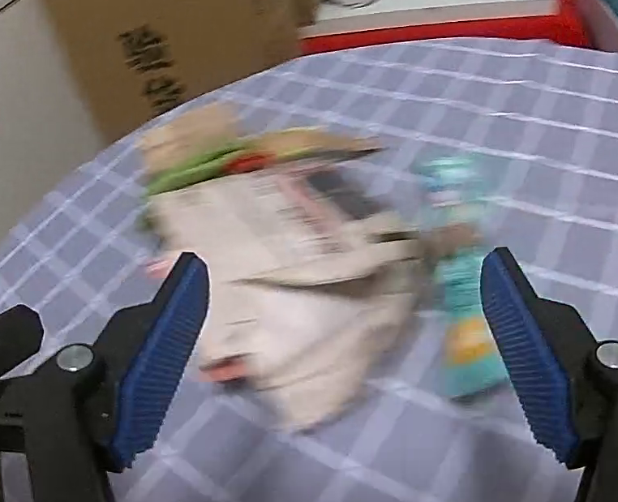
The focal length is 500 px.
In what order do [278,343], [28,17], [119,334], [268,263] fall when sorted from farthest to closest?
[28,17] → [268,263] → [278,343] → [119,334]

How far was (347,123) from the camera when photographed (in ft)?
1.081

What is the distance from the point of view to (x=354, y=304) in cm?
21.3

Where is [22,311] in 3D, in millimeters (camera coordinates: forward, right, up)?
(156, -100, -27)

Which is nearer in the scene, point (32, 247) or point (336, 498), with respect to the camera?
point (336, 498)

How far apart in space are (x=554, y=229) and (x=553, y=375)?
0.179 metres

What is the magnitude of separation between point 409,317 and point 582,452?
0.511 feet

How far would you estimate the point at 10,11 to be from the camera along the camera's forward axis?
32.21 inches

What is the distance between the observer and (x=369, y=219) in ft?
0.813

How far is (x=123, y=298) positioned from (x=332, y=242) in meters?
0.123

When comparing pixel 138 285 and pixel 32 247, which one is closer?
pixel 138 285

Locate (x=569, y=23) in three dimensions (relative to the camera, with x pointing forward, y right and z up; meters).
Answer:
(1.050, 0.666, 0.548)

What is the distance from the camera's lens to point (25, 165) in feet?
3.048

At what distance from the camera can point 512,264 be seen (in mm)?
104

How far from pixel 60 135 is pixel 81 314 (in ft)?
3.018

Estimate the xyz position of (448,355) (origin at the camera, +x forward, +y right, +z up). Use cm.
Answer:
(20.4, 5.7, -4.6)

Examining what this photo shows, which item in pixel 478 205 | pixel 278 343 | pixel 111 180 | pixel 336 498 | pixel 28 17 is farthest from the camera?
pixel 28 17

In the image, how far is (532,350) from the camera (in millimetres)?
83

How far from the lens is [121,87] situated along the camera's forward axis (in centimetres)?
101.6

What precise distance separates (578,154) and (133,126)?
1042 millimetres

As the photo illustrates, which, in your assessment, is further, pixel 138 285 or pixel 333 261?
pixel 138 285

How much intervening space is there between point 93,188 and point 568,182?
317 millimetres

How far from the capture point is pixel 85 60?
0.978m
